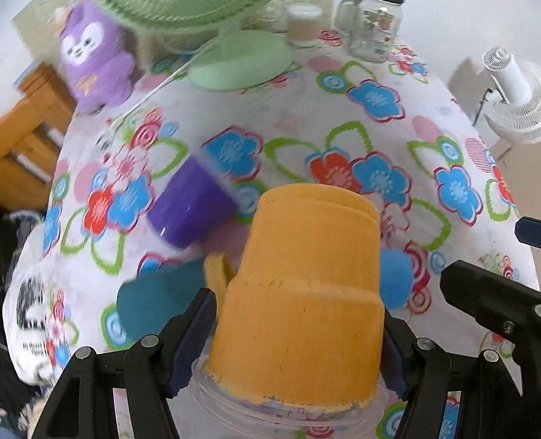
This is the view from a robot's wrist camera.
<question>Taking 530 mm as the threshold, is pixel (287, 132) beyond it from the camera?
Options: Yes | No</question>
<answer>No</answer>
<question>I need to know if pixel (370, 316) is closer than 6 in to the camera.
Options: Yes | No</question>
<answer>Yes</answer>
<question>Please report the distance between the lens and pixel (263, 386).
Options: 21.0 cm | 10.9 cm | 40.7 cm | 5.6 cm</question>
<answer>5.6 cm</answer>
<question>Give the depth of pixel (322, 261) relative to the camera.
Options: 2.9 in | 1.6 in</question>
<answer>2.9 in</answer>
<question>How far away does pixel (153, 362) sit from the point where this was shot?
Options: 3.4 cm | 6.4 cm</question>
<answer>6.4 cm</answer>
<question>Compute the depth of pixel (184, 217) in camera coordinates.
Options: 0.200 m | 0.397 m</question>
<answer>0.200 m</answer>
